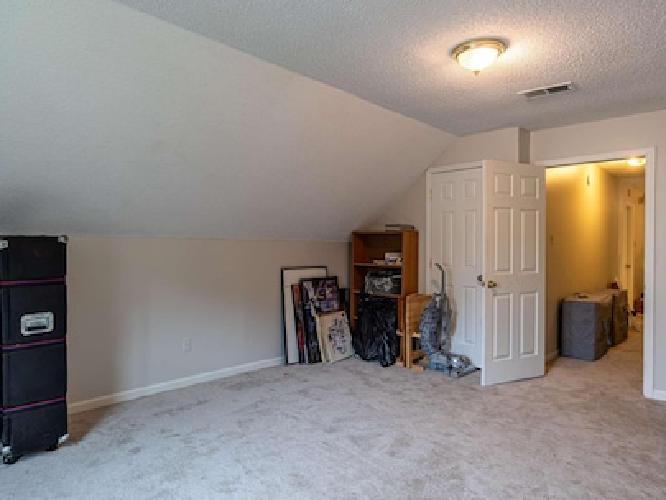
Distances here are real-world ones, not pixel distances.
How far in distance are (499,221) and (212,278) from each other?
2640 millimetres

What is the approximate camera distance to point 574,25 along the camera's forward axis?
2.53m

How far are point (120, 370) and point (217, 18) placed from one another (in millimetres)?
2652

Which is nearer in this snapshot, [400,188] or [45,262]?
[45,262]

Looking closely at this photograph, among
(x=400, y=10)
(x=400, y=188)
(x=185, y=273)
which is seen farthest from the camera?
(x=400, y=188)

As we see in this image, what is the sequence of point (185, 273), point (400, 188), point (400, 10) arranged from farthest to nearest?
point (400, 188)
point (185, 273)
point (400, 10)

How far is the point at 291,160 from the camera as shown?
150 inches

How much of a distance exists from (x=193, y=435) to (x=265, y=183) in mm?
2015

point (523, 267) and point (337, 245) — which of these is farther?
point (337, 245)

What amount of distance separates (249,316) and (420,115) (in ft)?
7.97

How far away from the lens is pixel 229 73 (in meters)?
2.81

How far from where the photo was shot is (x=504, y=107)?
12.9 feet

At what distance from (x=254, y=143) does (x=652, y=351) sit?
3633mm

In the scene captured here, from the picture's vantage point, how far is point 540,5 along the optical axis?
2.33m

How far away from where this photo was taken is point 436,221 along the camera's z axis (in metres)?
4.91

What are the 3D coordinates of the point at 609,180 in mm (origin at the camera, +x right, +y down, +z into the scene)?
(3978, -1014, 7076)

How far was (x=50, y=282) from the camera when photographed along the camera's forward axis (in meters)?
2.60

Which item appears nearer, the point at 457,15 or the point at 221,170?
the point at 457,15

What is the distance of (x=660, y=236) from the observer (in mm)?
4035

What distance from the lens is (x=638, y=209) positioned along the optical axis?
8.11 metres

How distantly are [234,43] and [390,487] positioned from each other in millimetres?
2536

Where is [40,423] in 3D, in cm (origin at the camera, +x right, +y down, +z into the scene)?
(-166, 98, 253)

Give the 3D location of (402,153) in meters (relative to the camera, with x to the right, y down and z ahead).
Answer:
(0.65, -0.93, 4.55)
